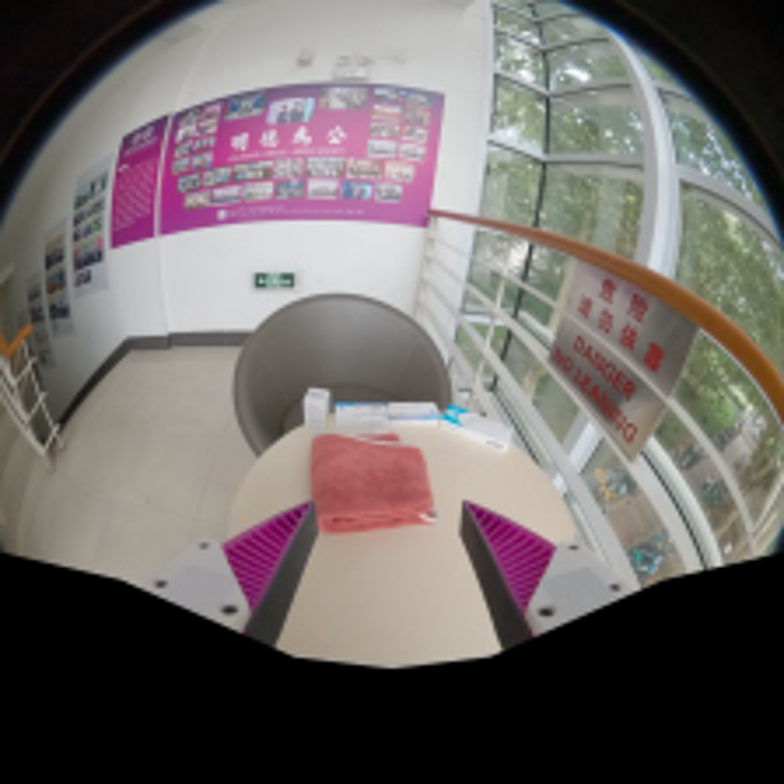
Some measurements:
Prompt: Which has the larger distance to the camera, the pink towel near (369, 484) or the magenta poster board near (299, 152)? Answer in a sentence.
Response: Seen from the camera, of the pink towel near (369, 484) and the magenta poster board near (299, 152) the further one is the magenta poster board.

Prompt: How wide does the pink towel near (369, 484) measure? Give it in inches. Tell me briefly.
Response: Width-wise, the pink towel near (369, 484) comes in at 7.0 in.

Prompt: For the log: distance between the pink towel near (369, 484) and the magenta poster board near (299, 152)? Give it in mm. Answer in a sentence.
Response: The distance of the pink towel near (369, 484) from the magenta poster board near (299, 152) is about 2236 mm.

